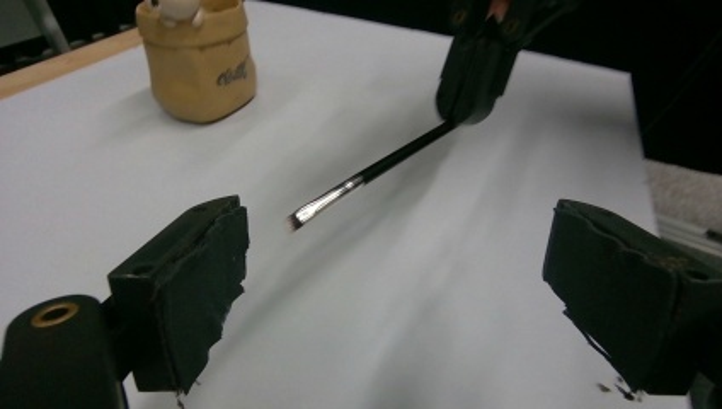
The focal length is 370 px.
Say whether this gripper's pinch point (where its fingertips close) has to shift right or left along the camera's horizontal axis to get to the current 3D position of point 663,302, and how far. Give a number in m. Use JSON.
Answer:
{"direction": "right", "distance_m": 0.043}

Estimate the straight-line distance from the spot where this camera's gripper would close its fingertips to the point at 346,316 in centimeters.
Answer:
8.3

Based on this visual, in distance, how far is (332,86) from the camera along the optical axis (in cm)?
35.2

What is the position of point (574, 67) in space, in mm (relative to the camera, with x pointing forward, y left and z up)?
(409, -238, 153)

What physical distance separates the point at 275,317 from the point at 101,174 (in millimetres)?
169

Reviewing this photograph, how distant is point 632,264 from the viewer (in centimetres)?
6.9

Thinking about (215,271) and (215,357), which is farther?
(215,357)

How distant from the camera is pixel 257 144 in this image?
281 millimetres

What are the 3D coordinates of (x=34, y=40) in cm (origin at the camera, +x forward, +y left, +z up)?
(139.7, 123.9, 62.6)

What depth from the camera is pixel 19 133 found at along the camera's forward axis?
0.279m

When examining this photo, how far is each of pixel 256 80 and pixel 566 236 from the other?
0.299 meters

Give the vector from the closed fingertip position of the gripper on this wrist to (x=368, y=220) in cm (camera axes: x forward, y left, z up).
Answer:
(11.3, 0.5, -0.2)

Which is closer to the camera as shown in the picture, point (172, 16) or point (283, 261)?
point (283, 261)

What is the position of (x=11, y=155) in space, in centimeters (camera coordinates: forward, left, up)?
(26.0, 24.7, 3.5)

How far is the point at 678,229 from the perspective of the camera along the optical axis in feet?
3.579

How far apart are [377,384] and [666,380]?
0.112 metres

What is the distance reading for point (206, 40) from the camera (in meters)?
0.260

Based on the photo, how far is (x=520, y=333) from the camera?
0.177 metres

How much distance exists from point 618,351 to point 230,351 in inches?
5.82

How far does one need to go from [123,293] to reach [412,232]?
0.175 m

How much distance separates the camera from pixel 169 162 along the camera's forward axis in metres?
0.260

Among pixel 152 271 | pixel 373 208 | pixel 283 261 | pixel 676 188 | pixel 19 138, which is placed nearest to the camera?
pixel 152 271

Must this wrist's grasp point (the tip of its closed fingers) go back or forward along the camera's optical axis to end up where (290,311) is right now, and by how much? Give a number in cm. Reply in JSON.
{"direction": "forward", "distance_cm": 6.7}

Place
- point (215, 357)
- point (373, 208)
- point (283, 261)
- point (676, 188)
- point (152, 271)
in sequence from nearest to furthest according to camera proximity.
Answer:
point (152, 271), point (215, 357), point (283, 261), point (373, 208), point (676, 188)

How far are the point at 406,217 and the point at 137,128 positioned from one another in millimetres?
223

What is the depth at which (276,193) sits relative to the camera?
0.791 feet

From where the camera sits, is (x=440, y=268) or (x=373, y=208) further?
(x=373, y=208)
